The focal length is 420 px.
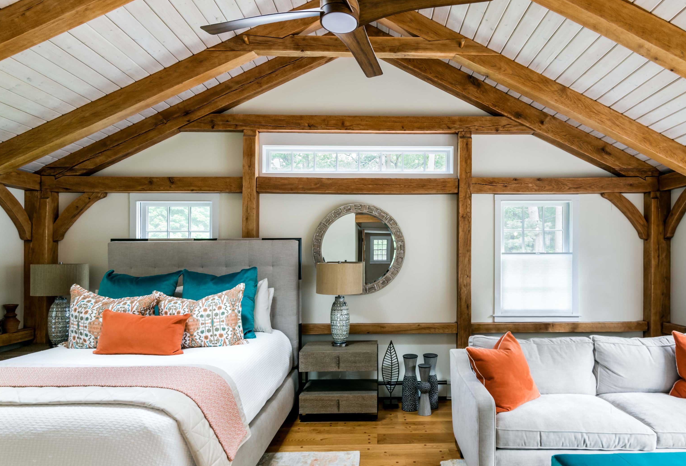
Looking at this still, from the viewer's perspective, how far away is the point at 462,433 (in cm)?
264

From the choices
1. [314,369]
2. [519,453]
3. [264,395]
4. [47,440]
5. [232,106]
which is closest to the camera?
[47,440]

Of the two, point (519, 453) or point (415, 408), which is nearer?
point (519, 453)

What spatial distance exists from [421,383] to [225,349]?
70.8 inches

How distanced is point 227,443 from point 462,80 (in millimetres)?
3624

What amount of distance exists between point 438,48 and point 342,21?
1861 millimetres

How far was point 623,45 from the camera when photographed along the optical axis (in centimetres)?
251

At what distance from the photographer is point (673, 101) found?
120 inches

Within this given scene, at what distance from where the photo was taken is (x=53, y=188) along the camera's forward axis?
4.32 metres

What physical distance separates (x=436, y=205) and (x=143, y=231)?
3.02 m

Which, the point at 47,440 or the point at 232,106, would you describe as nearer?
the point at 47,440

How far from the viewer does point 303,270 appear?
165 inches

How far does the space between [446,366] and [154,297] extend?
2.77 m

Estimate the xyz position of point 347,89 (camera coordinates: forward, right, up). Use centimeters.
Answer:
(427, 5, 145)

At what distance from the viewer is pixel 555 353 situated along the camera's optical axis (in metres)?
2.86

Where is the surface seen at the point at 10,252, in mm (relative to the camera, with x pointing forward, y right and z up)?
(4100, -3164, -194)

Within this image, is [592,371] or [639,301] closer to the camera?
[592,371]

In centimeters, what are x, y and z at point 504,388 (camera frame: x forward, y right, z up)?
(245, 97, -94)

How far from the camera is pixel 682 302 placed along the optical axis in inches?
152

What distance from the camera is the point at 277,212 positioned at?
425cm

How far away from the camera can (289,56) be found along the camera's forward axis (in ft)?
12.1

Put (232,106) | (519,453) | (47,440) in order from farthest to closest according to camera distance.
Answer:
1. (232,106)
2. (519,453)
3. (47,440)

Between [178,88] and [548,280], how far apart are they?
3.89 metres
